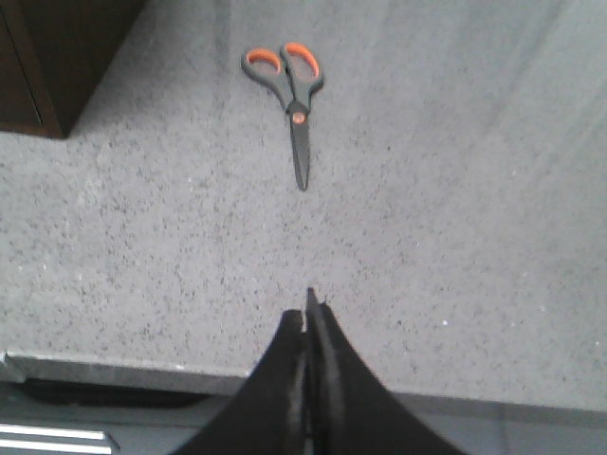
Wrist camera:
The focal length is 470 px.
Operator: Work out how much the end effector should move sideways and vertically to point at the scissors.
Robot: Left 11 millimetres; up 29 millimetres
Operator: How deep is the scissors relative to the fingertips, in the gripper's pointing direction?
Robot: Roughly 353 millimetres
